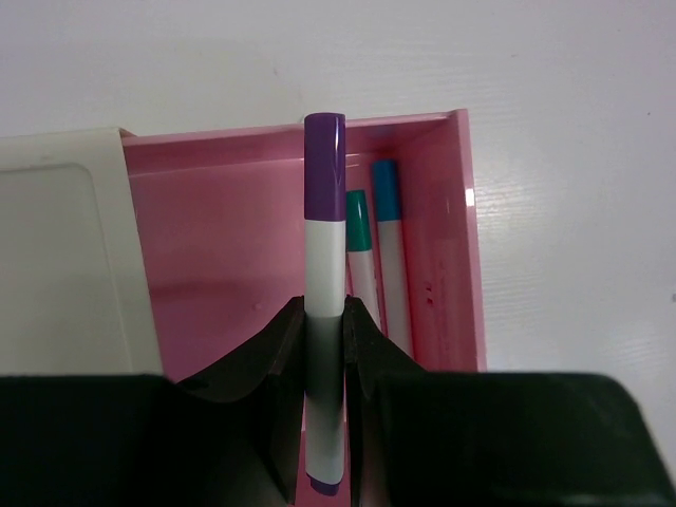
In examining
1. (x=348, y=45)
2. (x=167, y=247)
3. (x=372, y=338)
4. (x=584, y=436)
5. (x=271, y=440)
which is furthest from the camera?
(x=348, y=45)

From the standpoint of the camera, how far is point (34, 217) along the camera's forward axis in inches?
4.80

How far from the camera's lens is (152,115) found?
0.888ft

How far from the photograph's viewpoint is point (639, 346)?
0.342 meters

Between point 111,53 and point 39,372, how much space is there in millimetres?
223

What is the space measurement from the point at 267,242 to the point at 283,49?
153mm

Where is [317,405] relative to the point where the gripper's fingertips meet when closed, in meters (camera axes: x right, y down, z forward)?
(-0.001, 0.027, -0.024)

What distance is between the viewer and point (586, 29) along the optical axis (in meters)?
0.312

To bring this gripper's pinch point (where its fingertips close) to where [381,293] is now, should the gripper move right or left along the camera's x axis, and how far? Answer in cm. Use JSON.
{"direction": "right", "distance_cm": 2.8}

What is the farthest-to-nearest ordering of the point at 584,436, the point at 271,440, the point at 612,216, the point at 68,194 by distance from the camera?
1. the point at 612,216
2. the point at 68,194
3. the point at 271,440
4. the point at 584,436

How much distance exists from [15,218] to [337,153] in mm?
97

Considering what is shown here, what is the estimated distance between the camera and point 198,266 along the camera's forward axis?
0.658 feet

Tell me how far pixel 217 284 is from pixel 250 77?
0.505 feet

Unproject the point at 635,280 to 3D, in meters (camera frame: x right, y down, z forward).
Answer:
(0.241, 0.022, 0.336)

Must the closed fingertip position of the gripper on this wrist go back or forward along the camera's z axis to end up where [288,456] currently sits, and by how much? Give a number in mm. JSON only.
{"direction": "back", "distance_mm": 56}

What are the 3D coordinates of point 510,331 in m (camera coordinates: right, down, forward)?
(0.132, 0.061, 0.323)

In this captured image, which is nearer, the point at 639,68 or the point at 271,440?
the point at 271,440

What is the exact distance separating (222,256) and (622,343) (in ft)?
1.082

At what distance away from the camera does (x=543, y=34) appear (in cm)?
30.8

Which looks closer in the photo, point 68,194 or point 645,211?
point 68,194

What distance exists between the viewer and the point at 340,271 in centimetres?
12.3

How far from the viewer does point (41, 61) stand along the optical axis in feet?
0.847

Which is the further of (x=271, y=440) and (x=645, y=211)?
(x=645, y=211)

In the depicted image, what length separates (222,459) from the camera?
5.5 cm

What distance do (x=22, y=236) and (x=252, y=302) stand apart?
0.339 feet

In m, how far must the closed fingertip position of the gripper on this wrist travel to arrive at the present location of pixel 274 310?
0.067

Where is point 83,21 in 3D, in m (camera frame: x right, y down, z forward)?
(-0.164, -0.147, 0.260)
